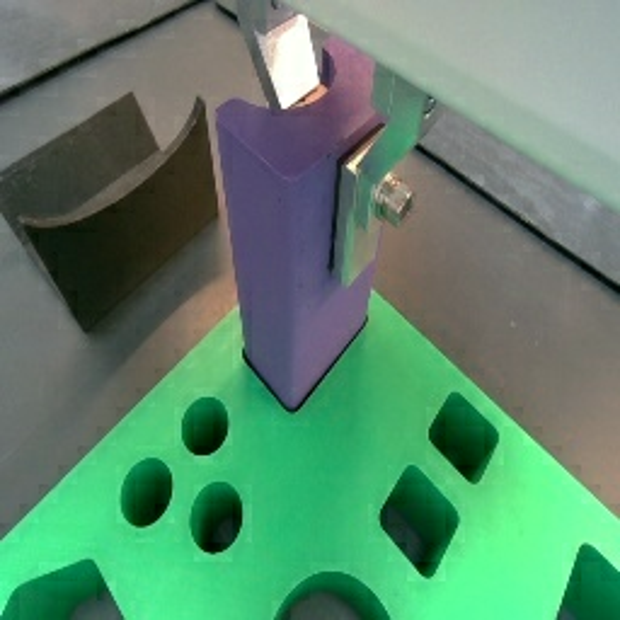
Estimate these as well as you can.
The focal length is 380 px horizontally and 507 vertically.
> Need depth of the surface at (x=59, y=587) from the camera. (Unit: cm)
approx. 15.3 cm
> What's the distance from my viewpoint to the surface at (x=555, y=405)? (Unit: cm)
approx. 24.4 cm
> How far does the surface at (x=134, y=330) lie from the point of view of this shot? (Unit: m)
approx. 0.253 m
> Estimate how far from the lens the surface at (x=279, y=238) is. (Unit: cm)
approx. 12.3 cm
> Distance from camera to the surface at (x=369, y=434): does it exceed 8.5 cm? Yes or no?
yes
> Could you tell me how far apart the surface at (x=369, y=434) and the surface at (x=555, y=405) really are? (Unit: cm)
approx. 15.0 cm
